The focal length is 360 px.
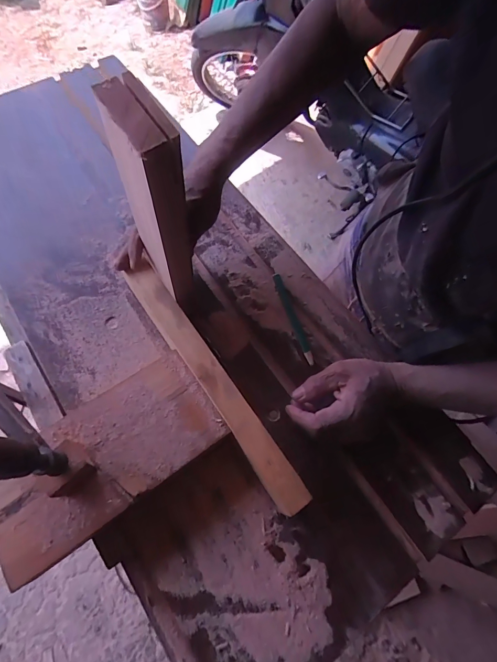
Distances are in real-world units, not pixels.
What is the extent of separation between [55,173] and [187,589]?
0.630m

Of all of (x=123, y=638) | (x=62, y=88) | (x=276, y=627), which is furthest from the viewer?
(x=123, y=638)

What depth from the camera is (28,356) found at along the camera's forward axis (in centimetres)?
46.1

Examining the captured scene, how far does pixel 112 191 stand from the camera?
0.567 metres

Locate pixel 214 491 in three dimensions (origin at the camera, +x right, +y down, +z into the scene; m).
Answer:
(-0.039, 0.182, 0.406)

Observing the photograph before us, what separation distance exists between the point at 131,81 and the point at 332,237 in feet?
4.620

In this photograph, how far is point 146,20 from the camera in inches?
86.03

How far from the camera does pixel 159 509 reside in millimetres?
390

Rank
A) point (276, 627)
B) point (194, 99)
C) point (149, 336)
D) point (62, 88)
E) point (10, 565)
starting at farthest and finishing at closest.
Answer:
point (194, 99) → point (62, 88) → point (149, 336) → point (276, 627) → point (10, 565)

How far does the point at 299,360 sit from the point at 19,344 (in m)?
0.377

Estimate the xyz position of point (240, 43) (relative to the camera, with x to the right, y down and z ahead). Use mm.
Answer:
(-30, -1054, 1282)

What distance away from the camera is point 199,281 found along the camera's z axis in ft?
1.735

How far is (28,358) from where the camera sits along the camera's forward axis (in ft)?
1.508

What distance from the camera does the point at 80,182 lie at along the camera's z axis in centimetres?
57.2

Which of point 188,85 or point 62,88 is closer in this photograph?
point 62,88

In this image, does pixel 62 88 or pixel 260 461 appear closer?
pixel 260 461

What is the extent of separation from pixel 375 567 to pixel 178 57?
2.738 m

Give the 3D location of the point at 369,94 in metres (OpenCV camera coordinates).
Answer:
(0.393, -0.767, 1.146)

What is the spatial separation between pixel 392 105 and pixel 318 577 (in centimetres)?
138.0

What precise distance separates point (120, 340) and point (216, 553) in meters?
0.284

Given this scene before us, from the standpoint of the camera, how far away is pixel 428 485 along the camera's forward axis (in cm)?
43.4

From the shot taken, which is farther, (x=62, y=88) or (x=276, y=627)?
(x=62, y=88)

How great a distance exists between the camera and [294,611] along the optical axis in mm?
375
